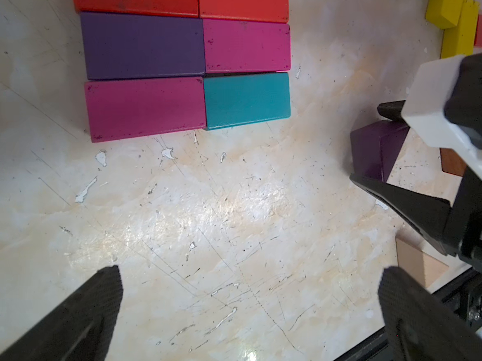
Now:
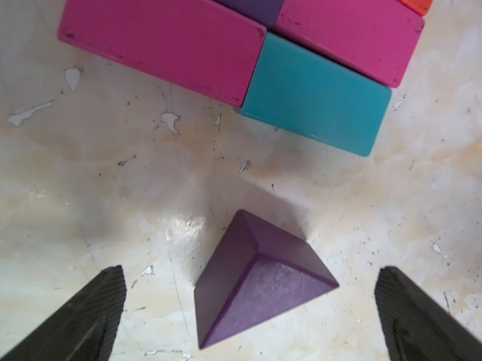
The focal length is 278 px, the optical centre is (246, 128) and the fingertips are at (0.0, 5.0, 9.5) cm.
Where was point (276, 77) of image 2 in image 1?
[219, 100]
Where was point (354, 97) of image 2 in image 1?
[267, 87]
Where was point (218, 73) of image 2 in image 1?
[186, 115]
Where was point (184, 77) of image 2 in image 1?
[168, 127]
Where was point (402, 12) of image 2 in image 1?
[274, 26]
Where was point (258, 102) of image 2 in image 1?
[214, 119]
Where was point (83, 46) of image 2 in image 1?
[108, 139]
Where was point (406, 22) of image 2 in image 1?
[279, 31]
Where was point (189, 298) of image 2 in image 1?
[223, 249]
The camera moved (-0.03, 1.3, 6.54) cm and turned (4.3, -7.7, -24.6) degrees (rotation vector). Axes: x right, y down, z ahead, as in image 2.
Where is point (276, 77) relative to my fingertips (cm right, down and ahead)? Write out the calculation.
Same point in image 1: (219, 100)
Lens distortion: small
Corrected for the turn = (219, 100) rotated by (-4.3, 7.7, 24.6) degrees = (265, 120)
Parallax in y = 120 − 77 = 43 px
Pixels from centre = 120 − 128 = -8 px
Depth = (focal length × move down − pixels from centre × move ahead) ÷ parallax = (278 × 1.3 − (-8) × 6.54) ÷ 43 = (361.4 − (-52.32)) ÷ 43 = 413.72 ÷ 43 = 9.6 cm
Right of the camera = (x − centre x) × depth ÷ focal length = (276 − 246) × 9.6 ÷ 278 = 1.0 cm
Down from the camera = (y − centre y) × depth ÷ focal length = (77 − 128) × 9.6 ÷ 278 = -1.8 cm
From the fingertips = (right, down, depth) − fingertips = (1.0, -1.8, 9.6) − (0.0, 5.0, 9.5) = (1.0, -6.8, 0.1) cm
Would closing now pinch that exact spot? no
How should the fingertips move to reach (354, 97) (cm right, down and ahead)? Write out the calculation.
Same point in image 1: (267, 87)
Lens distortion: small
Corrected for the turn = (267, 87) rotated by (-4.3, 7.7, 24.6) degrees = (315, 127)
Parallax in x = 315 − 354 = -39 px
Pixels from centre = 315 − 246 = 69 px
Depth = (focal length × move right − pixels from centre × move ahead) ÷ parallax = (278 × (-0.03) − 69 × 6.54) ÷ (-39) = (-8.34 − 451.26) ÷ (-39) = -459.6 ÷ (-39) = 11.8 cm
Right of the camera = (x − centre x) × depth ÷ focal length = (354 − 246) × 11.8 ÷ 278 = 4.6 cm
Down from the camera = (y − centre y) × depth ÷ focal length = (97 − 128) × 11.8 ÷ 278 = -1.3 cm
From the fingertips = (right, down, depth) − fingertips = (4.6, -1.3, 11.8) − (0.0, 5.0, 9.5) = (4.6, -6.3, 2.3) cm
Would closing now pinch that exact spot? no
